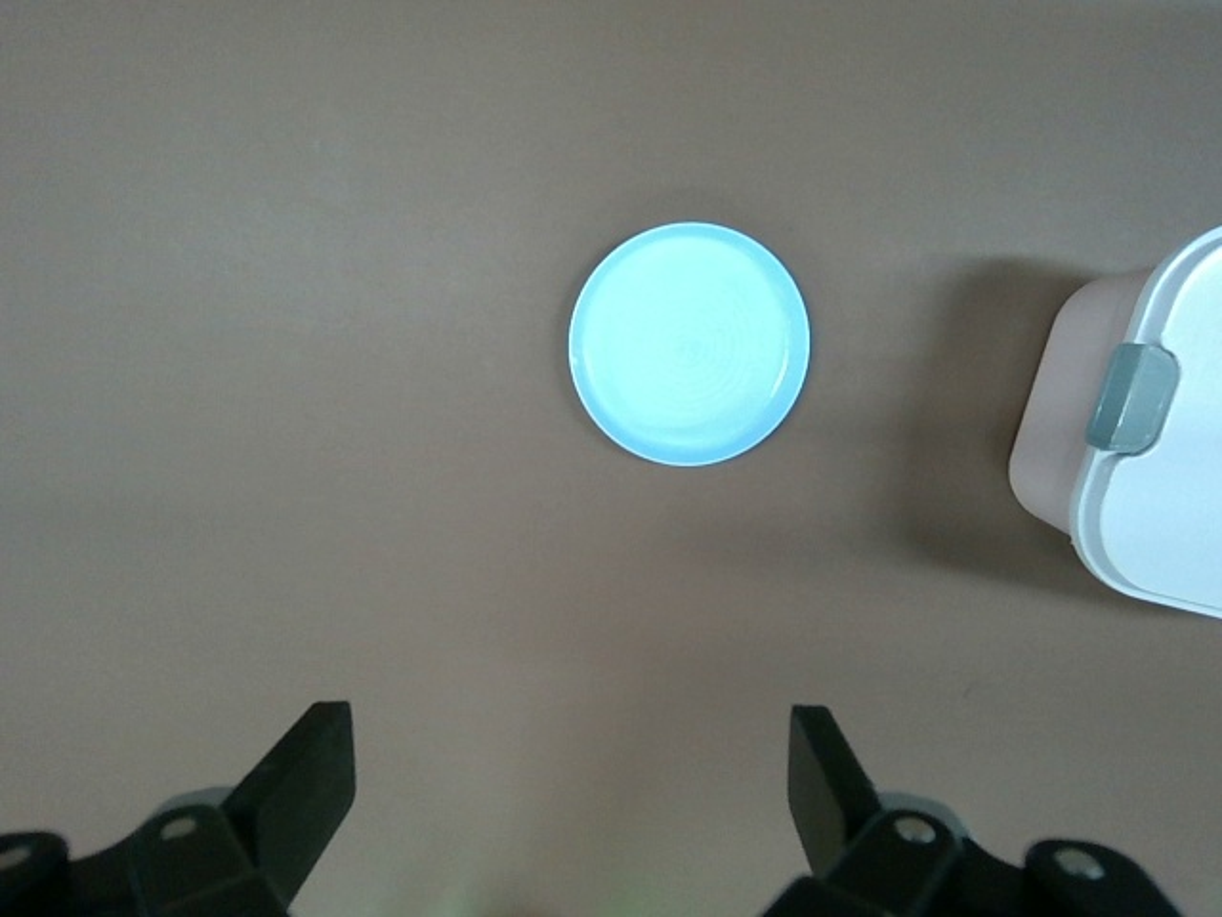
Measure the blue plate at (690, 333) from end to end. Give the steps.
True size ≈ 18.6 cm
Endpoints: (690, 224), (690, 465)
Size in the image = 465 − 224 = 241 px
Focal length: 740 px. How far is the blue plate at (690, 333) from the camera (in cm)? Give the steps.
Depth = focal length × true size ÷ size in the image = 740 × 18.6 ÷ 241 = 57.1 cm
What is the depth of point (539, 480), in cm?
61.2
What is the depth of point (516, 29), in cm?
54.9
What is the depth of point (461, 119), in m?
0.56
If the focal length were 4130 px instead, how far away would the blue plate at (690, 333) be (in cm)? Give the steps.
Depth = focal length × true size ÷ size in the image = 4130 × 18.6 ÷ 241 = 318.7 cm
